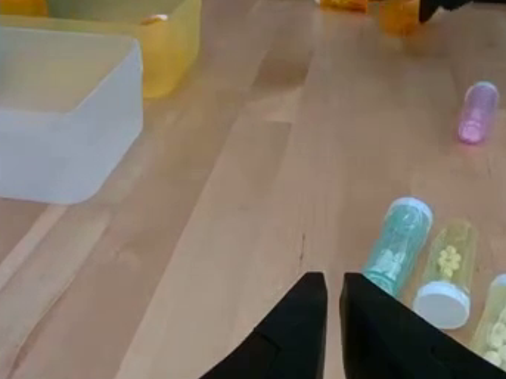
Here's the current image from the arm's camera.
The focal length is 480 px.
which way do i move the gripper sideways to get away from the white cap near (440, 303)?

left

As seen in the picture, which way should the gripper move horizontally to make room between itself and the pink bottle near (480, 106)?

left

Seen from the camera, does the pink bottle near (480, 106) appear closer or farther than the white cap near (440, 303)?

farther

Which way does the white cap near (440, 303) have to go in the picture to reach the pink bottle near (480, 106)? Up or down?

up

